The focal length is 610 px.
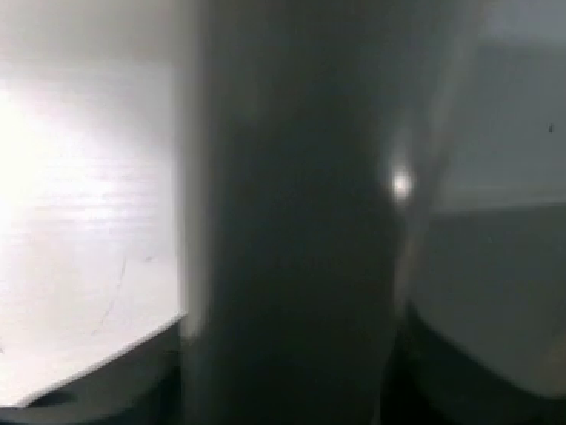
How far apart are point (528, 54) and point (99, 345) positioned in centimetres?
20.0

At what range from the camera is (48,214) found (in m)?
0.201

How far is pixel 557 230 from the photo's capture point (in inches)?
11.31

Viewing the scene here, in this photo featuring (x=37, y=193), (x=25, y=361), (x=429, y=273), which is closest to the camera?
(x=37, y=193)

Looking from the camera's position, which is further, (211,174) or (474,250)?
(474,250)

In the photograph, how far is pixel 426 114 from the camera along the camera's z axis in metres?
0.227

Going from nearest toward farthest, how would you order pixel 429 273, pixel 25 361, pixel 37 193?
1. pixel 37 193
2. pixel 25 361
3. pixel 429 273

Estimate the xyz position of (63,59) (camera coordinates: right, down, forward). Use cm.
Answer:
(-6.3, -4.4, 17.9)

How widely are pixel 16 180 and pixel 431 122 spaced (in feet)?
0.479

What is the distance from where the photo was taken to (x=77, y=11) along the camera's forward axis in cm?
17.4

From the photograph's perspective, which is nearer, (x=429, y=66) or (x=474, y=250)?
(x=429, y=66)

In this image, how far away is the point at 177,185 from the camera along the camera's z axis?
21.1 cm

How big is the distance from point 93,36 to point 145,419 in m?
0.140

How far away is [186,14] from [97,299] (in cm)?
10.6

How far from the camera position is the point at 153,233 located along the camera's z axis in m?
0.217

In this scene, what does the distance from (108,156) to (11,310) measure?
0.212ft

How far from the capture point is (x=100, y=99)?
18.9cm

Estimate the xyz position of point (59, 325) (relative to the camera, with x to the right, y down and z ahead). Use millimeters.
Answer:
(-80, 41, 223)

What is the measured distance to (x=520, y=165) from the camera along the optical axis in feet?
0.842

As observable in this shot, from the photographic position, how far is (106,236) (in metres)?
0.212

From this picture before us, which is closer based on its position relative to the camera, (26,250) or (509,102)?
(26,250)

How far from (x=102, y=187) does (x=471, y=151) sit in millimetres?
144

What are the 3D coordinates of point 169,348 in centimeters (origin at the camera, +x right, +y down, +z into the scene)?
(-1.7, 2.1, 9.5)
